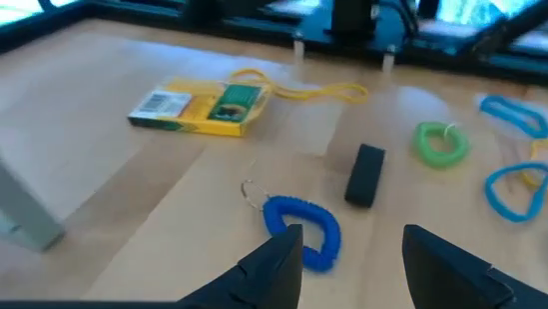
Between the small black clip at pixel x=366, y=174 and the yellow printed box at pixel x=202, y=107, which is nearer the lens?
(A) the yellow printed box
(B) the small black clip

B

